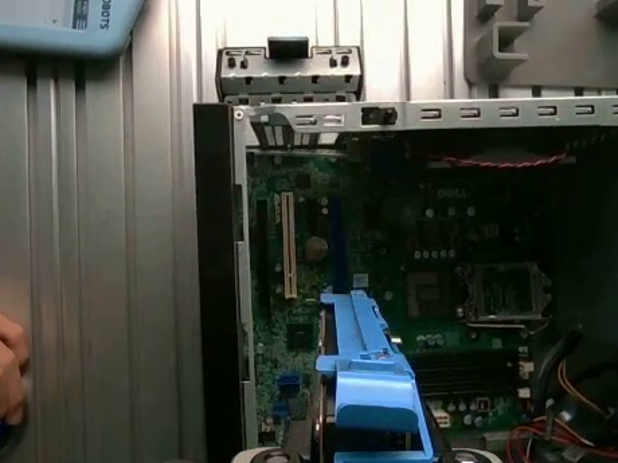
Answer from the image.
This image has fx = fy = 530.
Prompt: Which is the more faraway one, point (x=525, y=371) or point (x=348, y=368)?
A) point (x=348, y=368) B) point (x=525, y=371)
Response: B)

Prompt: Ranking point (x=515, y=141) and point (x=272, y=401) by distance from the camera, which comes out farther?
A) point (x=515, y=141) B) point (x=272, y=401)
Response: B)

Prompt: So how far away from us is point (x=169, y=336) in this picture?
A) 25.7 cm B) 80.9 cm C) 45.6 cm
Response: C)

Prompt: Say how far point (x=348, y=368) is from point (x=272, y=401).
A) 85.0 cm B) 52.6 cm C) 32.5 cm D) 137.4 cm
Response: C)

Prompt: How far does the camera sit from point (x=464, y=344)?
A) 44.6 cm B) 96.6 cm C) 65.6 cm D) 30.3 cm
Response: A)

